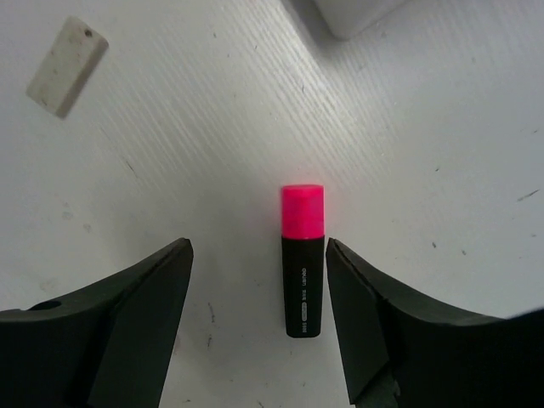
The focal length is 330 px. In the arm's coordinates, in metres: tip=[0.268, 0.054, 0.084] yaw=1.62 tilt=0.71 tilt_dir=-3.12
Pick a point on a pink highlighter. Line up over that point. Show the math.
Pink highlighter: pixel (303, 207)
Spot straight below the gripper: (260, 214)
Offset right in the image ≈ 0.026 m
Offset up in the image ≈ 0.008 m
Image right, in the arm's axes = (cos(yaw), sin(yaw)) = (cos(1.62), sin(1.62)) = (-0.049, 0.999)
Image up, in the arm's axes = (-sin(yaw), cos(yaw)) = (-0.999, -0.049)
Move = offset right × image right + offset up × image up = 0.026 × (-0.049, 0.999) + 0.008 × (-0.999, -0.049) = (-0.009, 0.026) m
Goal = tip + move = (0.268, 0.054) + (-0.009, 0.026) = (0.259, 0.080) m
Length of the move = √((-0.009)² + 0.026²) = 0.028 m
Lined up before the move (within 0.02 m)? 0.028 ≥ 0.02, so no
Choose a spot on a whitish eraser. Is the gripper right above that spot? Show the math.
Whitish eraser: pixel (78, 48)
Spot straight below the gripper: (260, 214)
Offset right in the image ≈ -0.104 m
Offset up in the image ≈ 0.098 m
Image right, in the arm's axes = (cos(yaw), sin(yaw)) = (cos(1.62), sin(1.62)) = (-0.049, 0.999)
Image up, in the arm's axes = (-sin(yaw), cos(yaw)) = (-0.999, -0.049)
Move = offset right × image right + offset up × image up = -0.104 × (-0.049, 0.999) + 0.098 × (-0.999, -0.049) = (-0.093, -0.109) m
Goal = tip + move = (0.268, 0.054) + (-0.093, -0.109) = (0.175, -0.055) m
Length of the move = √((-0.093)² + (-0.109)²) = 0.143 m
Lined up (within 0.02 m)? 0.143 ≥ 0.02, so no
